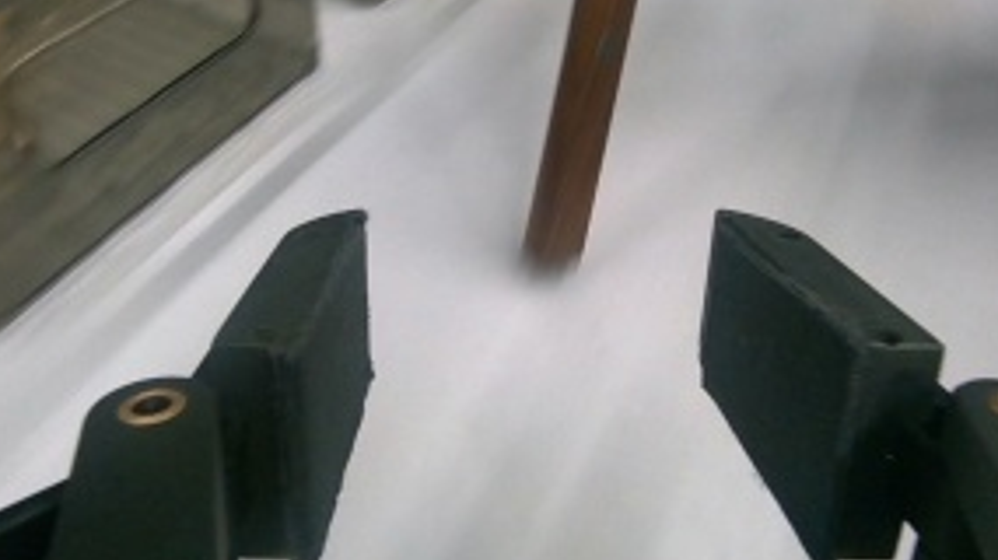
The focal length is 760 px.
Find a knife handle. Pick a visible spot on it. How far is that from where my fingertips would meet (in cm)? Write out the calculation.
Where the fingertips would meet: pixel (534, 271), depth ≈ 11.4 cm
Knife handle: pixel (590, 64), depth ≈ 17.8 cm
Forward = object depth - fingertip depth = 17.8 - 11.4 = 6.4 cm
Right of the fingertips ≈ 1.9 cm
Down from the fingertips ≈ -4.4 cm
Total distance = √(forward² + right² + down²) = √(6.4² + 1.9² + (-4.4)²) = 8.0 cm
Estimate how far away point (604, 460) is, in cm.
17.8
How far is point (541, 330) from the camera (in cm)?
20.2
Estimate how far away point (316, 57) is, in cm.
27.3
